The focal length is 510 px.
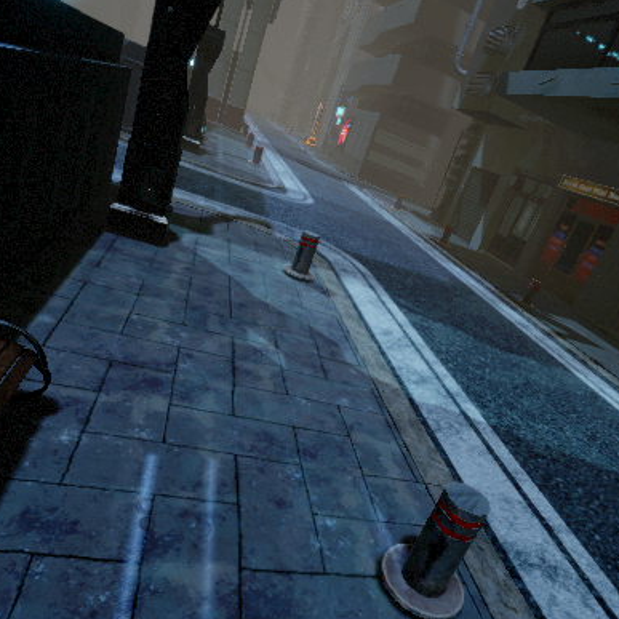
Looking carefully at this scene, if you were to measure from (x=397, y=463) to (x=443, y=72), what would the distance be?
29479mm

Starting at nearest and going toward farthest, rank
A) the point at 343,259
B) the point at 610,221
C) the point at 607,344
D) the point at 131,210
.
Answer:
the point at 131,210 → the point at 343,259 → the point at 607,344 → the point at 610,221

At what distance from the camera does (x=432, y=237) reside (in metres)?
16.1

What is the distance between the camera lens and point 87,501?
242 centimetres

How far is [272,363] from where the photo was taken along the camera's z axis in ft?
14.3

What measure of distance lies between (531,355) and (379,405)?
13.6 feet

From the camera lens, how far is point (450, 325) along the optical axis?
7.39 metres

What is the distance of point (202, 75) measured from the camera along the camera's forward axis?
45.5 feet

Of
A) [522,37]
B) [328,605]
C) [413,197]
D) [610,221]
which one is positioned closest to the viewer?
[328,605]

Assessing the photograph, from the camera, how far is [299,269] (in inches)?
273

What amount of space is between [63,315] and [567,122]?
491 inches

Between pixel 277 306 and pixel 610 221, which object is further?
pixel 610 221

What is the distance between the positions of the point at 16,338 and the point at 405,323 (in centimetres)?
449

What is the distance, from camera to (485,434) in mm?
4401

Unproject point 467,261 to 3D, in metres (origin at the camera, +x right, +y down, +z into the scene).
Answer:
(4.42, -1.28, 13.93)

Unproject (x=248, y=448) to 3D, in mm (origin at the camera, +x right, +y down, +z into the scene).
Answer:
(-366, 873, 3160)

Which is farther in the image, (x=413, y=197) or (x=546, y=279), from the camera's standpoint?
(x=413, y=197)

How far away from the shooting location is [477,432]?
4.38m

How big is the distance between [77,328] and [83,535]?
1.95 m

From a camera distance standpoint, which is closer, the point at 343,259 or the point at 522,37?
the point at 343,259

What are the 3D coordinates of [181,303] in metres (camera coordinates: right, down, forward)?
(-1.16, -0.03, 4.92)

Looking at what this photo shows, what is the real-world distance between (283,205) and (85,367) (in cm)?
898

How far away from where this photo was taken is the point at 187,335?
4.35 metres
